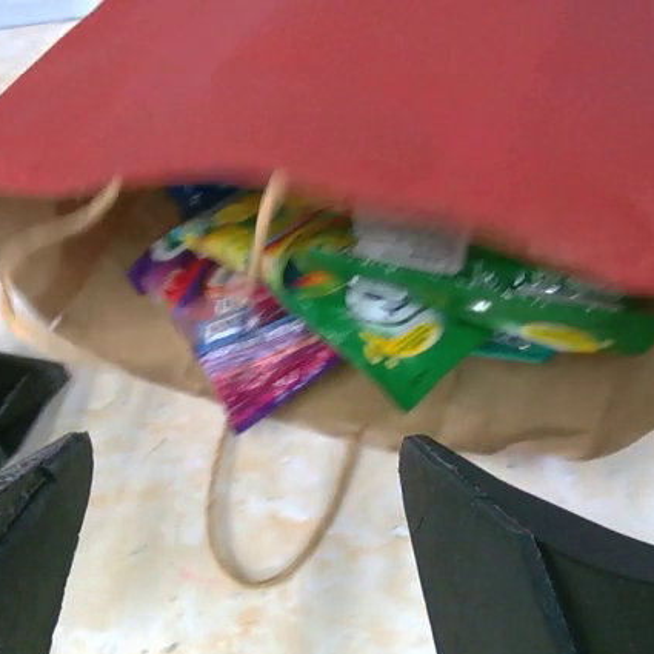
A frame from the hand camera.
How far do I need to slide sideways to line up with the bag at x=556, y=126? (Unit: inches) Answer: 4.3 inches to the right
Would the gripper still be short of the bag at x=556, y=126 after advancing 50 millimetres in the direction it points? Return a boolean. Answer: true
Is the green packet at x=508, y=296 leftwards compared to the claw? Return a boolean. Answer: false
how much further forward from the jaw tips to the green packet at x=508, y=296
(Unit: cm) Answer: 10.8 centimetres
